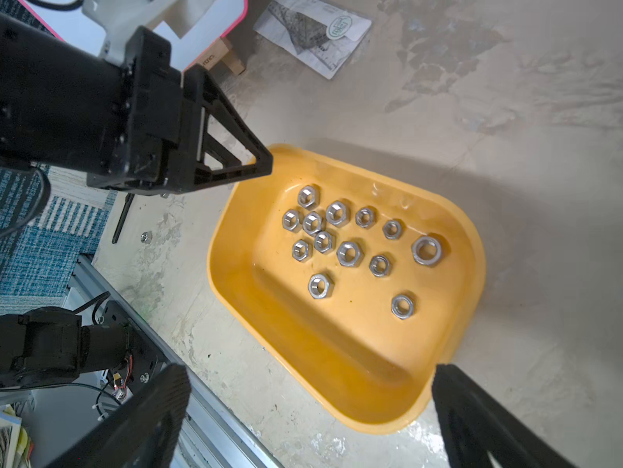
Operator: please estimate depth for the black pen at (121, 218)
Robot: 21.7in.
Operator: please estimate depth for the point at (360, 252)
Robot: 10.3in.
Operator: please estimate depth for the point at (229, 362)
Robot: 13.1in.
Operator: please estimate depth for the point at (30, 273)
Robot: 22.2in.
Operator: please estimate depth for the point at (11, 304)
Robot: 21.8in.
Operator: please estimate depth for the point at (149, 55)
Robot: 4.9in.
